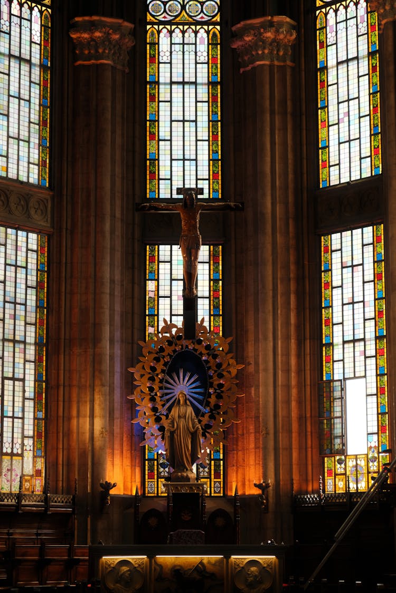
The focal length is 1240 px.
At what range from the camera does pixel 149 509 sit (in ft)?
97.5

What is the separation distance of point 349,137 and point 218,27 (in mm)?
4983

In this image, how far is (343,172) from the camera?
31.1m

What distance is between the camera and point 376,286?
97.8 feet

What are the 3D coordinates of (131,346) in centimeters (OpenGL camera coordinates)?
(-166, -124, -3098)

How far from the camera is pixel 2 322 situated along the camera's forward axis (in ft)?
96.9

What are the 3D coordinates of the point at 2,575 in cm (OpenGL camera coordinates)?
(-407, -582, -2577)

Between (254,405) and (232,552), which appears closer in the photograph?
(232,552)

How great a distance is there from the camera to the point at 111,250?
30.5 m

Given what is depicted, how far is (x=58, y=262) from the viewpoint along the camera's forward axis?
30609 millimetres

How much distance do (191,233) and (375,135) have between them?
5.22 metres

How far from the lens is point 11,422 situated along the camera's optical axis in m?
29.2

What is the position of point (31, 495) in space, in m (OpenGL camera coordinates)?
(-3.80, -4.55, -28.30)

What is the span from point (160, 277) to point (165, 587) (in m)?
9.60

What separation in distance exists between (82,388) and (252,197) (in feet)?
20.9

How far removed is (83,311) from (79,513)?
4.85 m

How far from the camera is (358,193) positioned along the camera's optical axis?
100 ft

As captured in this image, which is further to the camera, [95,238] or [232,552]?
[95,238]

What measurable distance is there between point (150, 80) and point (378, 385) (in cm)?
1015

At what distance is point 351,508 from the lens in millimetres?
27875
